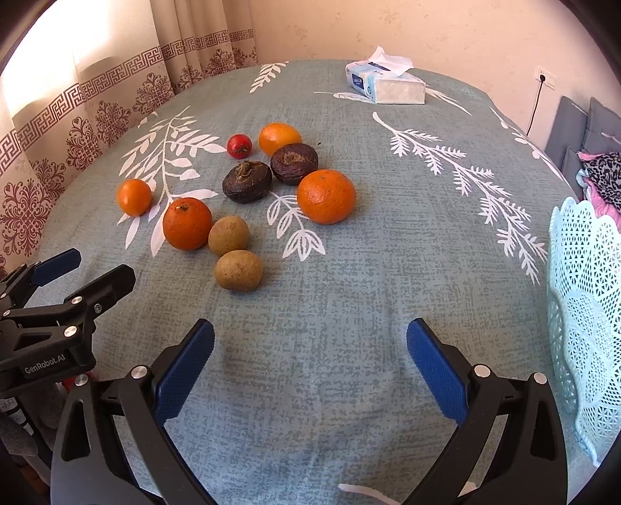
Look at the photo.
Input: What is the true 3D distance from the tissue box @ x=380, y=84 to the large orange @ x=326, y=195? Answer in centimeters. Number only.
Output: 25.8
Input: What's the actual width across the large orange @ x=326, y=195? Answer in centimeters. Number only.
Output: 3.7
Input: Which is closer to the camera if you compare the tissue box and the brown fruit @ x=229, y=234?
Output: brown fruit
